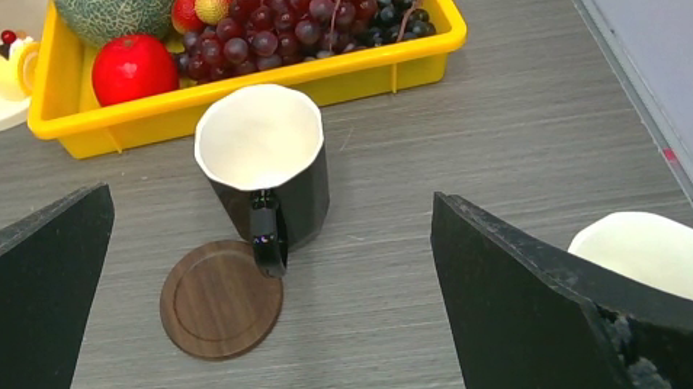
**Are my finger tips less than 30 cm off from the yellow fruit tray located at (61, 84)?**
No.

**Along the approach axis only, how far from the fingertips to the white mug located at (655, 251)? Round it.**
Approximately 2 in.

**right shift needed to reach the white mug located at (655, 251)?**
Yes.

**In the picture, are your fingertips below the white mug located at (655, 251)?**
No.

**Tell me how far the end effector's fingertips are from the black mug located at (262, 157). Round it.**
Approximately 9 in.

